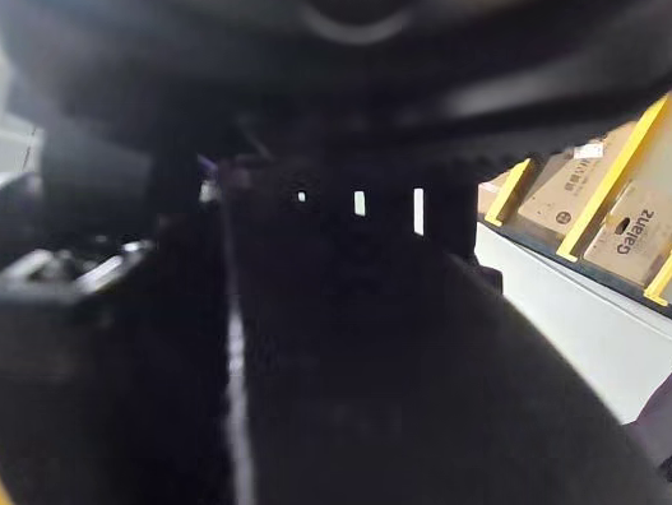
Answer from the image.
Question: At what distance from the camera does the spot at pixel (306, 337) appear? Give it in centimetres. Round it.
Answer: 5 cm

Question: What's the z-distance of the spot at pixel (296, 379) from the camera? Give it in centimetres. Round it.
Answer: 5 cm

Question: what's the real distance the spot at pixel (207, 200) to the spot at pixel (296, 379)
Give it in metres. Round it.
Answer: 0.03 m

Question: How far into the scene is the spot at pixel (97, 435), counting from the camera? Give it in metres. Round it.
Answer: 0.05 m

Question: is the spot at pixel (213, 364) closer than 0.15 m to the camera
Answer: yes

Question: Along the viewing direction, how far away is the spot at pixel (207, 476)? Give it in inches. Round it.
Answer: 2 in

